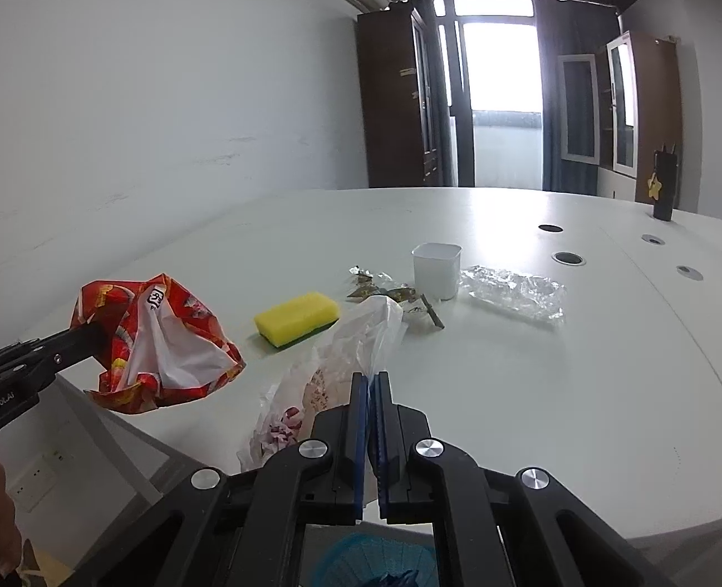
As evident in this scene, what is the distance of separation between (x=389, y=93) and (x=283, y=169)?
121.7cm

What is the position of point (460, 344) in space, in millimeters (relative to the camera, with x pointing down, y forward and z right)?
(54, 349, 105)

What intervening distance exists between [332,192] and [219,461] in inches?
45.51

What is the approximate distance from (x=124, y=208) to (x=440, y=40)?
10.105 ft

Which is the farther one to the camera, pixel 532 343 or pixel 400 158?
pixel 400 158

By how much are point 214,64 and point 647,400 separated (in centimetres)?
146.4

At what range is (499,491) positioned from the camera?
0.068 meters

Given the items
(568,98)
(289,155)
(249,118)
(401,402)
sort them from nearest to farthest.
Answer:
(401,402), (249,118), (289,155), (568,98)

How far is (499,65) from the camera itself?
2579mm

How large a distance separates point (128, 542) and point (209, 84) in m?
1.348

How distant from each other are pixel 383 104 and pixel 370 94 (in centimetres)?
12.6

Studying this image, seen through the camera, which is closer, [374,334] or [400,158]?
[374,334]

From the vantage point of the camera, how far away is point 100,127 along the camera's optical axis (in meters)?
0.648

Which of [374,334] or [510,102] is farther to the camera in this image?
[510,102]

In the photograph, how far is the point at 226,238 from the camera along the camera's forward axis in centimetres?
84.0

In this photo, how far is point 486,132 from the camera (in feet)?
9.769

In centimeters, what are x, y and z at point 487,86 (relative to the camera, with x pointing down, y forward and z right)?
(-203.2, 274.0, 122.2)

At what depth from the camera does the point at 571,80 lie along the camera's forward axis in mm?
2138

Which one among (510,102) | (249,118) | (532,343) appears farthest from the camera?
(510,102)

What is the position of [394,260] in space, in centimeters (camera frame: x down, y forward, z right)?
(-5.6, 57.5, 5.7)

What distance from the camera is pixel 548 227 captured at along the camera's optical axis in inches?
26.78

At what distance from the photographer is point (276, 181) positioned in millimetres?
1482

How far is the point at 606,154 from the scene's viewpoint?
2108 millimetres
